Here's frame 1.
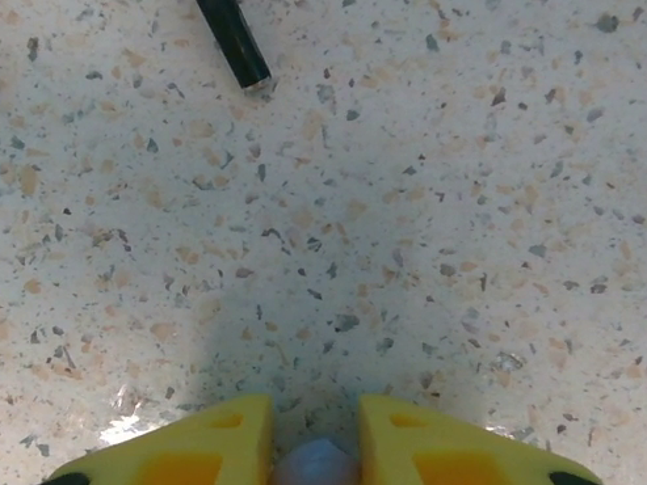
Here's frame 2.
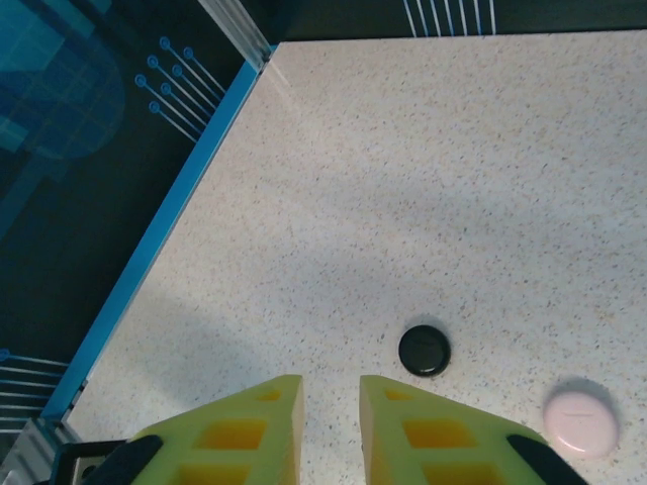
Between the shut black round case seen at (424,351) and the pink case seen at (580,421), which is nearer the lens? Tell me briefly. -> The pink case is closer.
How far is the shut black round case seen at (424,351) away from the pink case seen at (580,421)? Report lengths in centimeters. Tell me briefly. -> The distance is about 12.9cm.
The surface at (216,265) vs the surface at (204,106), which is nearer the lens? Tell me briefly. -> The surface at (216,265) is closer.
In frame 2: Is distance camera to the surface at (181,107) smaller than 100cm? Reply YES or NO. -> YES
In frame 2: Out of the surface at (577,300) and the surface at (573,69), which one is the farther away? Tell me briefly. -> The surface at (573,69) lies farther out.
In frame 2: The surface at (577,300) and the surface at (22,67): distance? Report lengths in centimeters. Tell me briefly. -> Just about 67.7cm.
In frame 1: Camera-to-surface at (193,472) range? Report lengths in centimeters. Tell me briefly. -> Roughly 7.2cm from the viewpoint.
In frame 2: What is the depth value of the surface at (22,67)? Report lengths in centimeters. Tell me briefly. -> Looks like 49.3cm.
